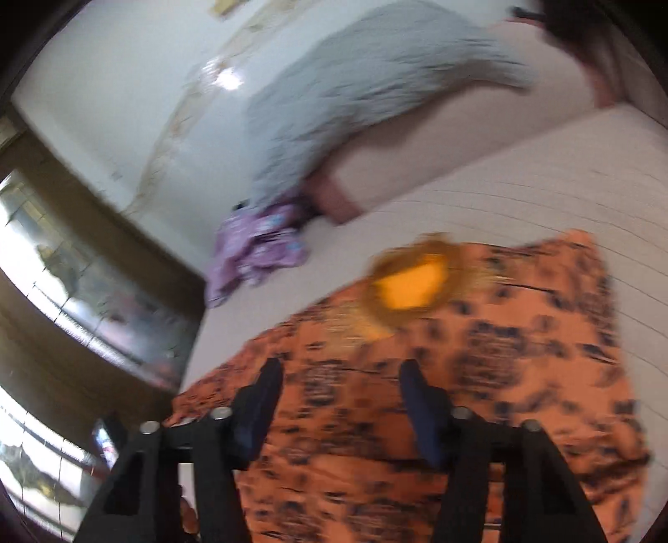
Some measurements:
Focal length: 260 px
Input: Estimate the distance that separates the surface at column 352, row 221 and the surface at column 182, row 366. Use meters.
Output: about 0.947m
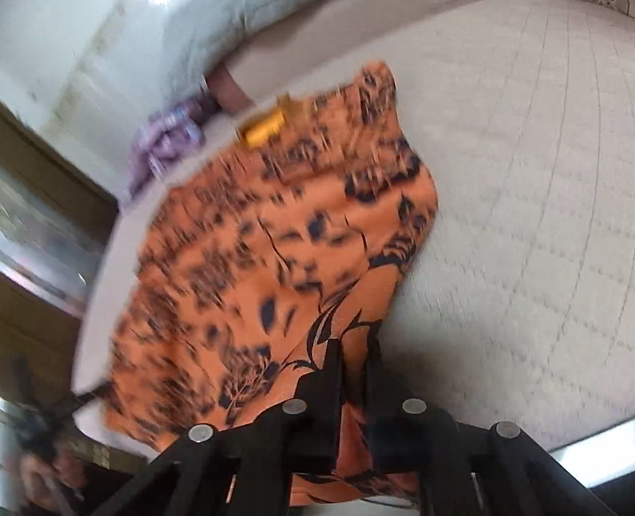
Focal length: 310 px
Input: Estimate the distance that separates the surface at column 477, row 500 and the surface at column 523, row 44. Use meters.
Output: about 0.418m
